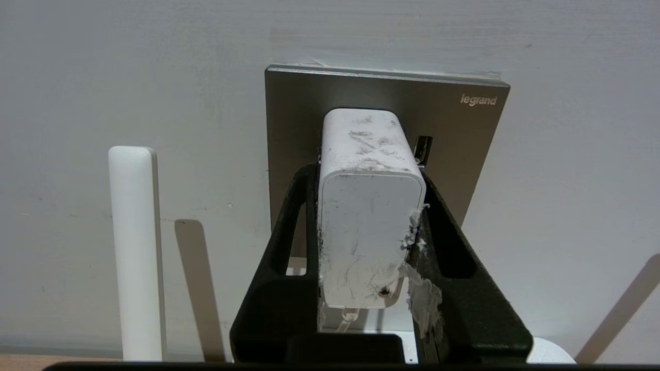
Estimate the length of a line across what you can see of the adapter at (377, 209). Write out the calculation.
Actual span ≈ 2.9 cm
Endpoints: (317, 207), (421, 212)
Span in the image = sqrt((421 - 317)^2 + (212 - 207)^2) = 104 px
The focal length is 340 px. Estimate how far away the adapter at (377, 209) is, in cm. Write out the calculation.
Distance from the camera = focal length * actual span / span in the image = 340 * 2.9 / 104 = 9.5 cm
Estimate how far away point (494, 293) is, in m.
0.075
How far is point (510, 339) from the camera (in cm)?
6.4
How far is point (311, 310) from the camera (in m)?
0.072
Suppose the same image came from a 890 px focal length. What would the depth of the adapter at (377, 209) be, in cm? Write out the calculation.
Distance from the camera = focal length * actual span / span in the image = 890 * 2.9 / 104 = 24.8 cm
